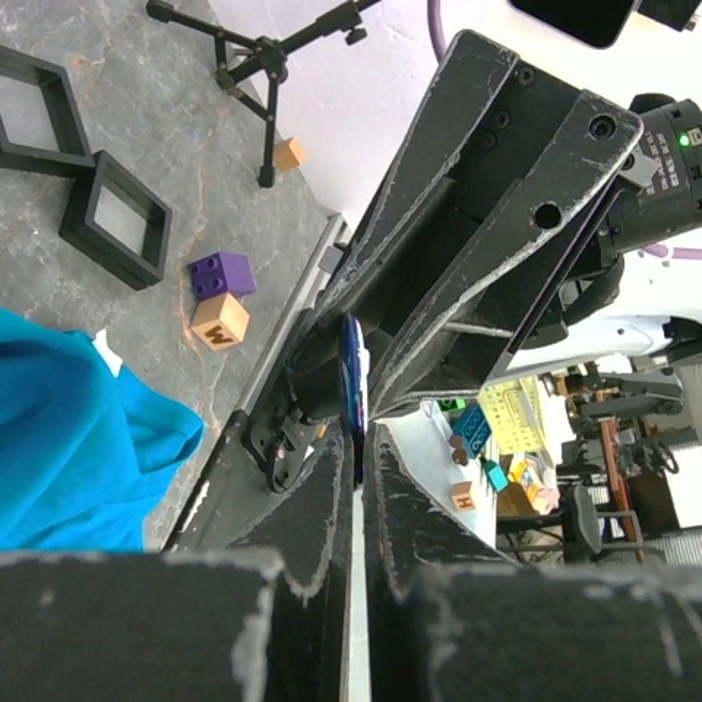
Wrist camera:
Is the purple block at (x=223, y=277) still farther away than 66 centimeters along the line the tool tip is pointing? nope
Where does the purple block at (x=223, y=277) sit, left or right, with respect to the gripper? left
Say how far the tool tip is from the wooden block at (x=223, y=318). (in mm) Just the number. 350
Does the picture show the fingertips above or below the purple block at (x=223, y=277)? below
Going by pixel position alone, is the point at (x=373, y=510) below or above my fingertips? below
